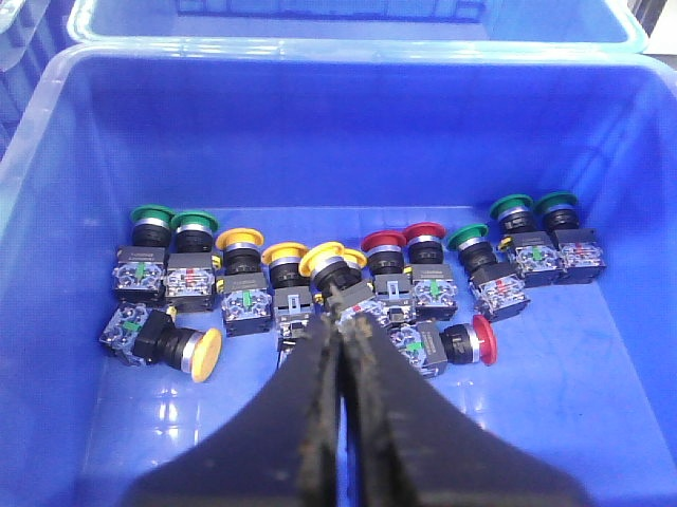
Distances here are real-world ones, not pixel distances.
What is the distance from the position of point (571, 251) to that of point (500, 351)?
4.09 inches

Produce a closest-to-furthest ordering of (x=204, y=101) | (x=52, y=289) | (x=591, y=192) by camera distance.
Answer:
(x=52, y=289)
(x=204, y=101)
(x=591, y=192)

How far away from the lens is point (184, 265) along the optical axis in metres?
0.39

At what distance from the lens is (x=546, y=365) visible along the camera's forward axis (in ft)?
1.31

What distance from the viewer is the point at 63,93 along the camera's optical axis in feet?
1.04

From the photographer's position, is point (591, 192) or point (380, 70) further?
point (591, 192)

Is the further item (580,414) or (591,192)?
(591,192)

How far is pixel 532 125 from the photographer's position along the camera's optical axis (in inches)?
16.24

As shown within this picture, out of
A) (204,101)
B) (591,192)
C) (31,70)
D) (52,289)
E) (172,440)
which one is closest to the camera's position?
(52,289)

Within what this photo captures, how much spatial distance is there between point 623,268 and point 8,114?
1.562 feet

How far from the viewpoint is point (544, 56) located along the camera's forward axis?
1.217 ft

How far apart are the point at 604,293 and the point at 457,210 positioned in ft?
0.46

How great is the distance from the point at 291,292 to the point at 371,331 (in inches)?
11.08

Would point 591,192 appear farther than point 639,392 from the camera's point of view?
Yes

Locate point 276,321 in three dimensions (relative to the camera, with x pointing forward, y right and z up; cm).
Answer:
(37.4, -4.5, -6.6)

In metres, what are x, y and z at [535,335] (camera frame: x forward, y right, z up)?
(0.414, 0.156, -0.084)

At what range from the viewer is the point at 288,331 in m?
0.37

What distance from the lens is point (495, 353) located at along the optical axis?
0.38 metres

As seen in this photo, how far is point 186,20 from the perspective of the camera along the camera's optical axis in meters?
0.64

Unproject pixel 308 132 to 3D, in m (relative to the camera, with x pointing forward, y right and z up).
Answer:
(0.399, -0.024, 0.075)

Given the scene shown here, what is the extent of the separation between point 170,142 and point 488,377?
29.8cm

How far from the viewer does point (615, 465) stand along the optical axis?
0.36 meters

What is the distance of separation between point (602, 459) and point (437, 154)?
0.25 metres
